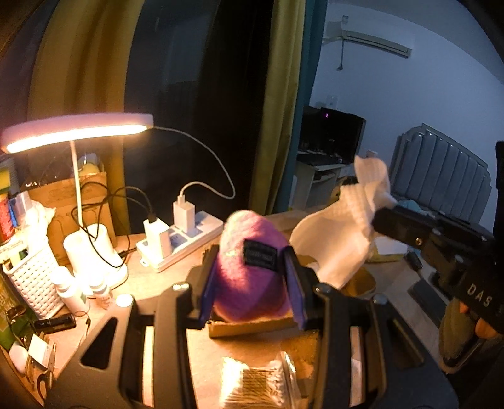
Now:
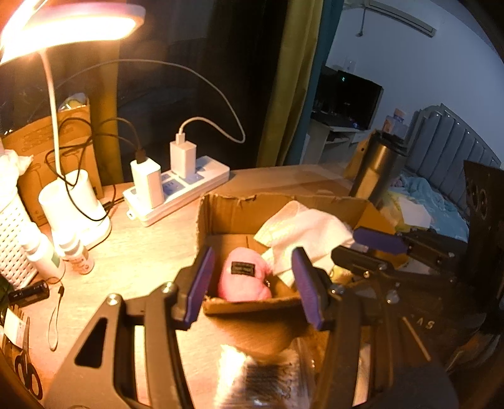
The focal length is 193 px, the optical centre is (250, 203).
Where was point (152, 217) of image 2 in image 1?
[163, 265]
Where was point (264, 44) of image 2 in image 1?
[249, 94]
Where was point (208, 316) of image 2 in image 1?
[212, 339]
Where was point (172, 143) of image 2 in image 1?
[174, 203]
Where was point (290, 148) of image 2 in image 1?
[278, 192]
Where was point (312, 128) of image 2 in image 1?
[299, 170]
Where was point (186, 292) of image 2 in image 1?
on the gripper
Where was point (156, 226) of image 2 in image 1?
[166, 271]
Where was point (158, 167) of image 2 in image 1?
[167, 227]
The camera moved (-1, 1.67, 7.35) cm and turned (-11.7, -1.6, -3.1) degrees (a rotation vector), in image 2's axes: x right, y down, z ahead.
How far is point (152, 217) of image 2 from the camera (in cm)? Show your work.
In image 1: (163, 265)
Lens distortion: too large to triangulate
Depth ≈ 24.6 cm
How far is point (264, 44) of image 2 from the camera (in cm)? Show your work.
In image 1: (249, 94)
Lens distortion: too large to triangulate
Depth ≈ 63.6 cm
